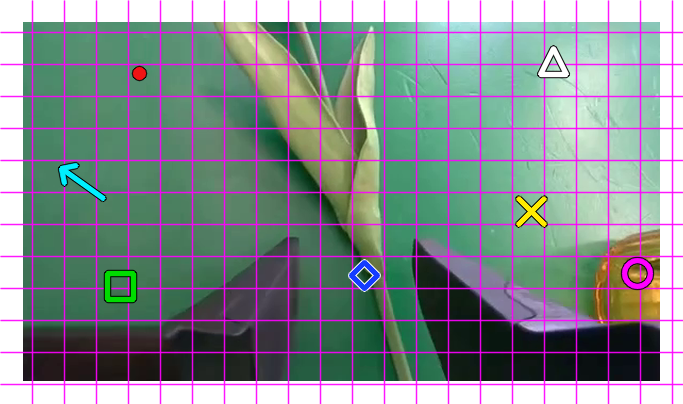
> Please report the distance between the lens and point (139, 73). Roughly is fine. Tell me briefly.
Somewhere near 11cm.
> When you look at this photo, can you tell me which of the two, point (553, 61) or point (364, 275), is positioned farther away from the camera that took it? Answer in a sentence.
Point (553, 61) sits farther back.
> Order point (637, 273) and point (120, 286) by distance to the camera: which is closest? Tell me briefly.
Point (120, 286), by the look of it.
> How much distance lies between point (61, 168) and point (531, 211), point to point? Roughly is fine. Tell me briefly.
Close to 16cm.
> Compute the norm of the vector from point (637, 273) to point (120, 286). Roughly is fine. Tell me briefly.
16cm or so.
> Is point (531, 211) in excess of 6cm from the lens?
Yes
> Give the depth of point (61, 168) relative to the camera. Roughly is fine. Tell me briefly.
About 10cm from the camera.
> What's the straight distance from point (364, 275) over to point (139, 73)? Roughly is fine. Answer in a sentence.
My estimate is 10cm.
